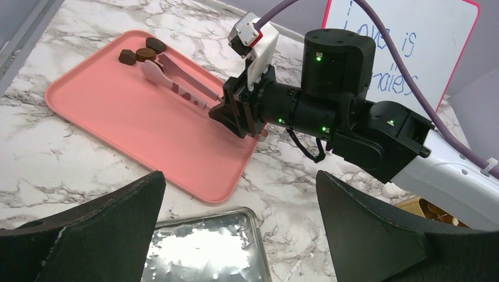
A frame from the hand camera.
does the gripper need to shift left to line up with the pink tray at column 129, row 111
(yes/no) Yes
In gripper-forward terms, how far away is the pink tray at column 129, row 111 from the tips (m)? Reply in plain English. Only counting the approach direction, the pink tray at column 129, row 111 is forward of the fingertip plane by 0.218 metres.
